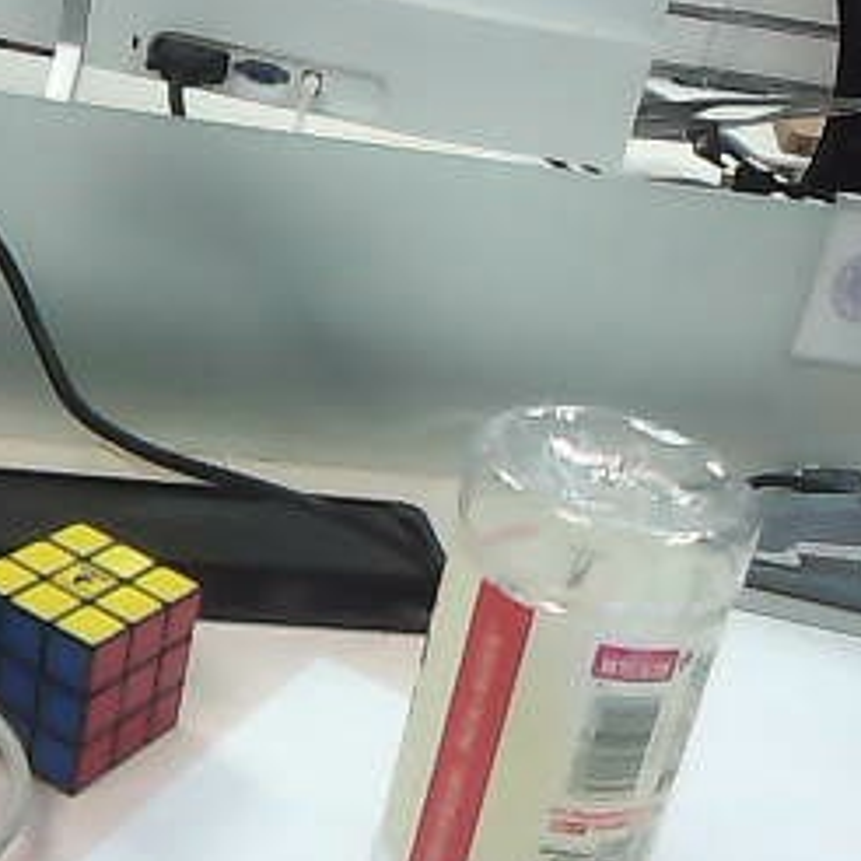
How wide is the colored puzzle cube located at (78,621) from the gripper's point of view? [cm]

My estimate is 7.0 centimetres.

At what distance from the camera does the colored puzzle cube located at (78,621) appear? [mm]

That's 509 millimetres.

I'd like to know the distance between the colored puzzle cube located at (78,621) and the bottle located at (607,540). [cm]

About 23.4 centimetres, straight-line.

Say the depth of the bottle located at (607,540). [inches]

It's roughly 12.9 inches from the lens.

